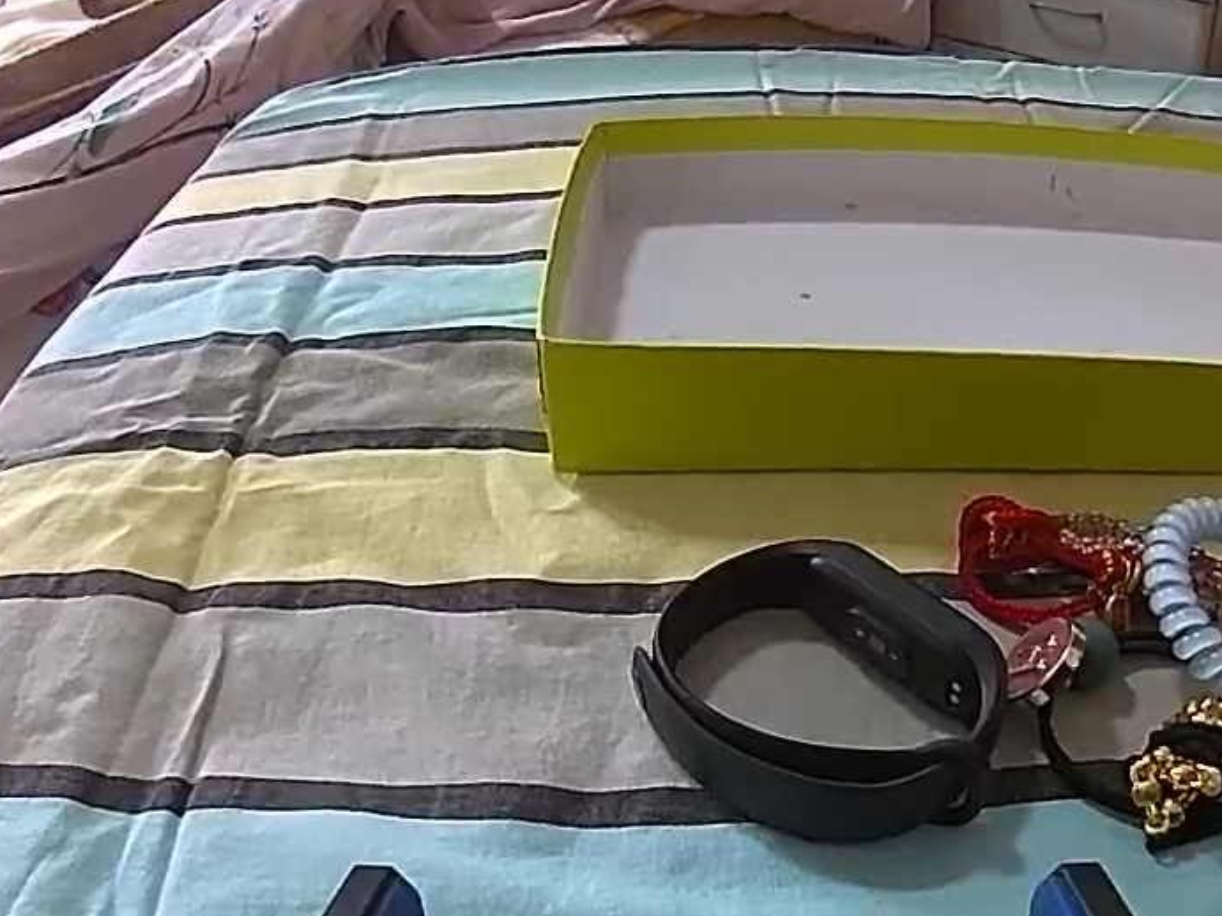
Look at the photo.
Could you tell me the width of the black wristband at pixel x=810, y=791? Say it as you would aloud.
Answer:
sixty-seven millimetres
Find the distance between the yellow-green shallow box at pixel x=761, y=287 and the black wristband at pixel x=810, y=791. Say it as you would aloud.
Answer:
one hundred eighty-two millimetres
